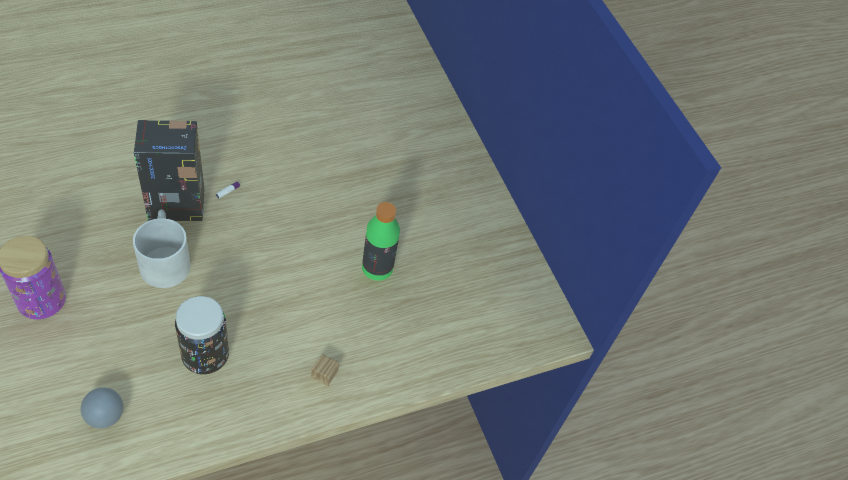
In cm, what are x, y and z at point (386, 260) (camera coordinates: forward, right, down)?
(140.6, -6.0, 3.3)

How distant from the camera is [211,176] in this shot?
5.022ft

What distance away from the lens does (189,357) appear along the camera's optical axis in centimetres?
127.0

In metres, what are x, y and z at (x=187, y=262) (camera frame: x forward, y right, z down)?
(1.388, -0.372, 0.035)

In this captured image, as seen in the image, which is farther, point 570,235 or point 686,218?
point 570,235

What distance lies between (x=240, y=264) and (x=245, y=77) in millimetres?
429

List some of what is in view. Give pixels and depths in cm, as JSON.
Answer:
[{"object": "bottle", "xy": [381, 243], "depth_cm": 136.5}, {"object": "cube", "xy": [324, 370], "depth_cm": 130.9}]

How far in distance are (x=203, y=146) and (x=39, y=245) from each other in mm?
389

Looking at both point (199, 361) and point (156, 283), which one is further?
point (156, 283)

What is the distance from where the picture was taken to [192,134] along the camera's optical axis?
1.36m

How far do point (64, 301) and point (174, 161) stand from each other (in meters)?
0.27

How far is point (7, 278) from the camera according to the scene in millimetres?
1241

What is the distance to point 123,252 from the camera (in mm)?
1419

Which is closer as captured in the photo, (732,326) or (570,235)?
(570,235)

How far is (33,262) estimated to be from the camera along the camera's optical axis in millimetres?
1239

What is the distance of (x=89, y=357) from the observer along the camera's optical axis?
4.284 ft

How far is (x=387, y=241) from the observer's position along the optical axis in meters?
1.36

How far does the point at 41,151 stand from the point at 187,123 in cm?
32.7
